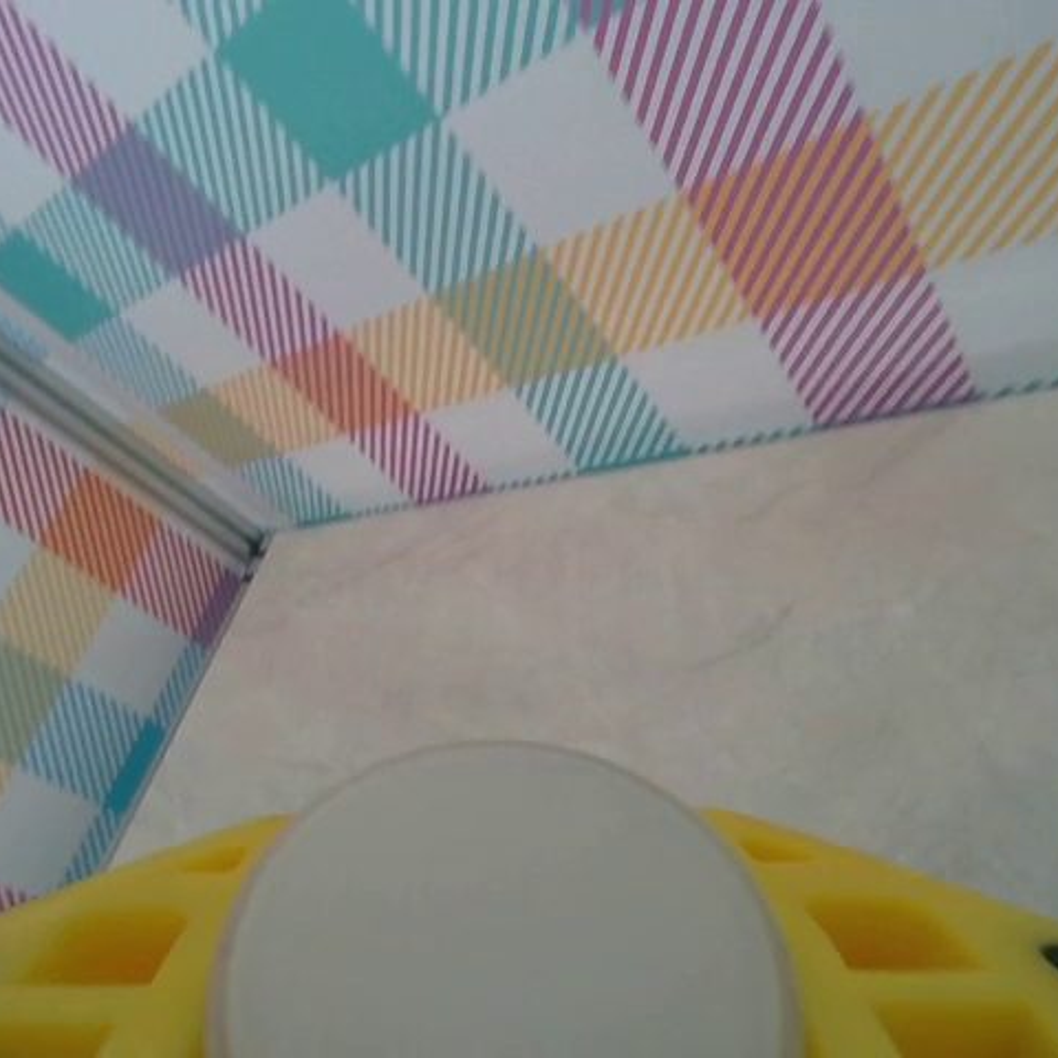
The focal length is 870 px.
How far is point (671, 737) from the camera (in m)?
0.443
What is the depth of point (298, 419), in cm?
70.5
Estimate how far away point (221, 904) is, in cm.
7.1
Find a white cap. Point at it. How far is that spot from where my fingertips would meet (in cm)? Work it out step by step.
Where the fingertips would meet: pixel (490, 858), depth ≈ 9.3 cm
White cap: pixel (483, 898), depth ≈ 6.4 cm
Forward = object depth - fingertip depth = 6.4 - 9.3 = -2.9 cm
Right of the fingertips ≈ -0.1 cm
Down from the fingertips ≈ -0.8 cm
Total distance = sqrt(forward^2 + right^2 + down^2) = sqrt((-2.9)^2 + (-0.1)^2 + (-0.8)^2) = 3.0 cm
